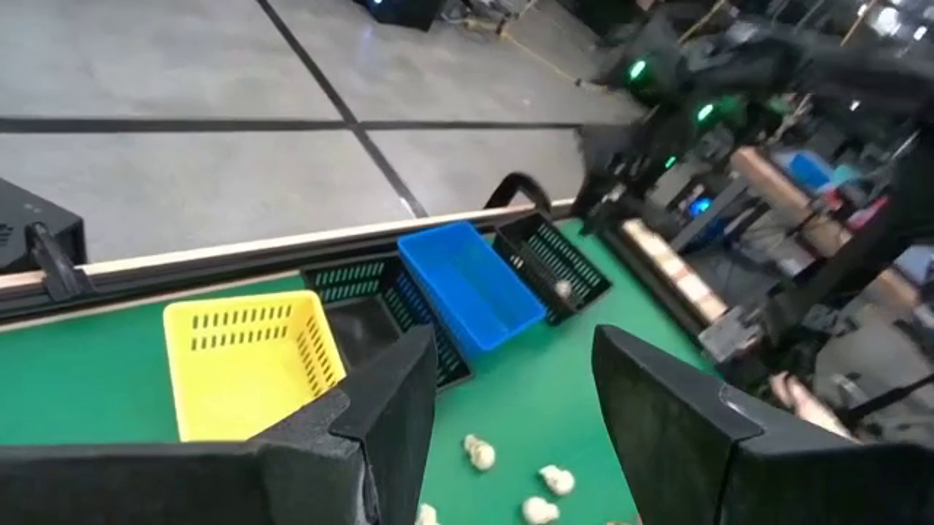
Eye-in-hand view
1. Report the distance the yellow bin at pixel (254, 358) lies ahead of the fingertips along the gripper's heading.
~0.254 m.
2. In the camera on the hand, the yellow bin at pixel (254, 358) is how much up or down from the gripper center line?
Down: 0.153 m.
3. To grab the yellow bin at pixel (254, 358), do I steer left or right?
Left.
